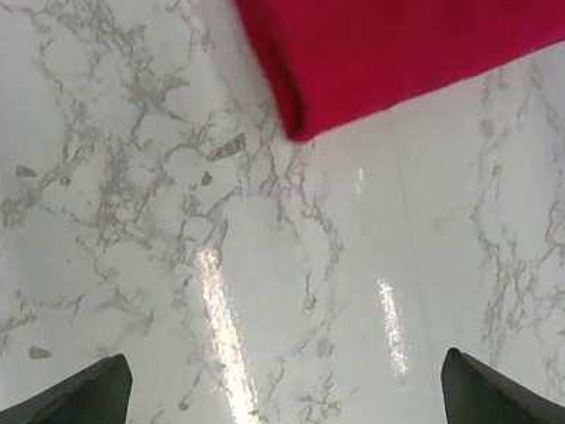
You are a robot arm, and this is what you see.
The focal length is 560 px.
gap between jaw tips and the red cloth at pixel x=356, y=32? Tell me briefly. Answer: roughly 240 mm
